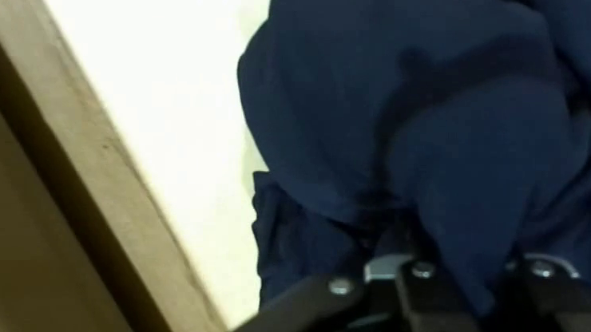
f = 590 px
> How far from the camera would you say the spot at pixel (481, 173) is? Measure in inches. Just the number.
5.2
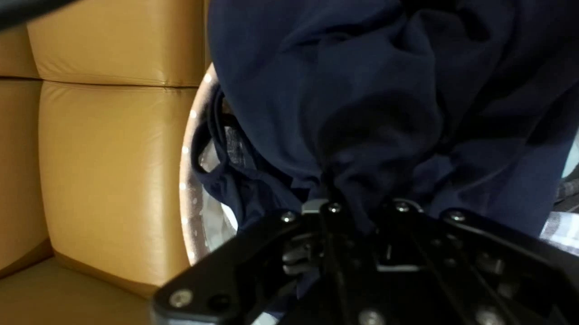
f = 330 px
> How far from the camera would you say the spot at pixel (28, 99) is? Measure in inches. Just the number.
37.7
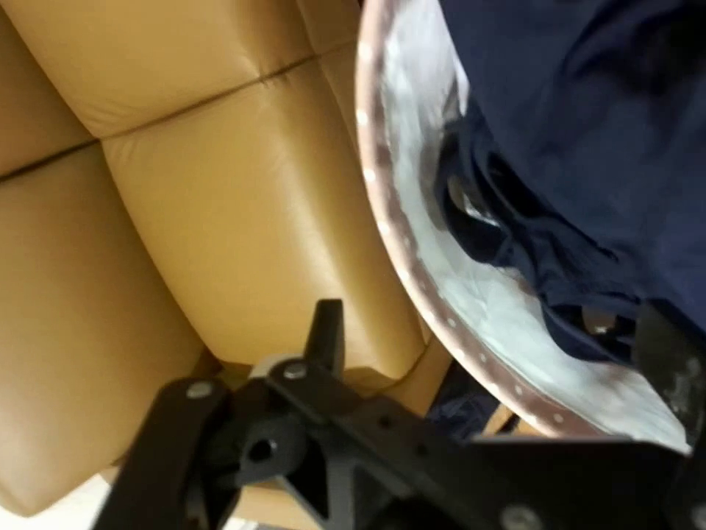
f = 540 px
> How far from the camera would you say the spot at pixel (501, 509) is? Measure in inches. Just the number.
2.7
